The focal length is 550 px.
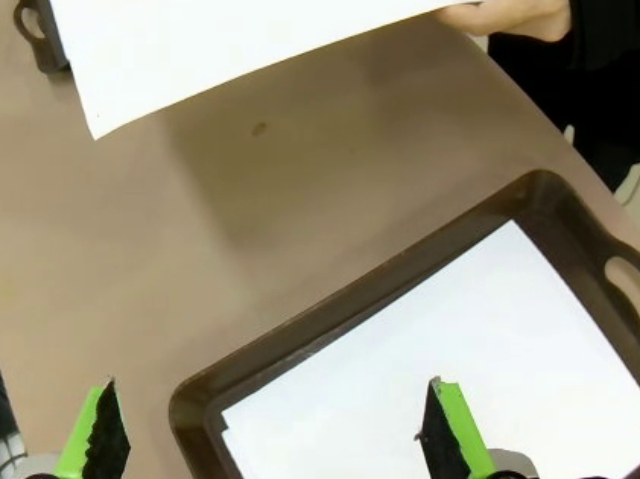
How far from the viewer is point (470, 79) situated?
526mm

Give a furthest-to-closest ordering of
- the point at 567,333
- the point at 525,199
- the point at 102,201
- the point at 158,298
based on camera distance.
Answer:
1. the point at 102,201
2. the point at 158,298
3. the point at 525,199
4. the point at 567,333

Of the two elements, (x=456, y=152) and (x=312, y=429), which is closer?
(x=312, y=429)

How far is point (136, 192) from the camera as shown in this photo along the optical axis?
53.7cm

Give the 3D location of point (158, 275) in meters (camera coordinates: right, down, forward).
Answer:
(-0.151, 0.035, 0.500)

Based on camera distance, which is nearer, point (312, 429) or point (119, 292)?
point (312, 429)

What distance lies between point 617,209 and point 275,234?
12.42 inches

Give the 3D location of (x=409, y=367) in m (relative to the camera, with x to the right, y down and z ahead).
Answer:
(0.073, 0.102, 0.430)

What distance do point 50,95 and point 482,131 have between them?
0.508 meters

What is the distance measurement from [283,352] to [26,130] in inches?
16.90

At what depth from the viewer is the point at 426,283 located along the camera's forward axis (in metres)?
0.453

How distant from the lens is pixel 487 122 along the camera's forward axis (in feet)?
1.657

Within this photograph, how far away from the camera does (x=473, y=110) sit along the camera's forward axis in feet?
1.680

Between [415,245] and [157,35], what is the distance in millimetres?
258

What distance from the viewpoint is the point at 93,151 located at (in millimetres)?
567

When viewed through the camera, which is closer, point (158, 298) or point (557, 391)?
point (557, 391)

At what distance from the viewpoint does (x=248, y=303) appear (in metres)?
0.477

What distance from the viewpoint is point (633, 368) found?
0.399 meters

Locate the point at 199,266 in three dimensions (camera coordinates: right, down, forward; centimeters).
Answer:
(-11.0, 2.5, 49.7)

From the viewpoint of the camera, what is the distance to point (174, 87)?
0.360 metres

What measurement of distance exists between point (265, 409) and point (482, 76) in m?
0.378

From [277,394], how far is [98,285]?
0.212 m

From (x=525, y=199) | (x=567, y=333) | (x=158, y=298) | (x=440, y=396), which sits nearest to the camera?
(x=440, y=396)
